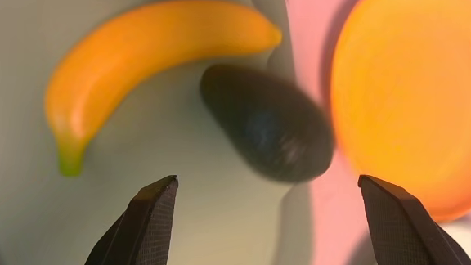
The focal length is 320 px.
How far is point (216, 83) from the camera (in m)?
0.198
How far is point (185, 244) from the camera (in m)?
0.214
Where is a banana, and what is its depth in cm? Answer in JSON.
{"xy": [156, 37], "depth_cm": 19.1}
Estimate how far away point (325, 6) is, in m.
0.244
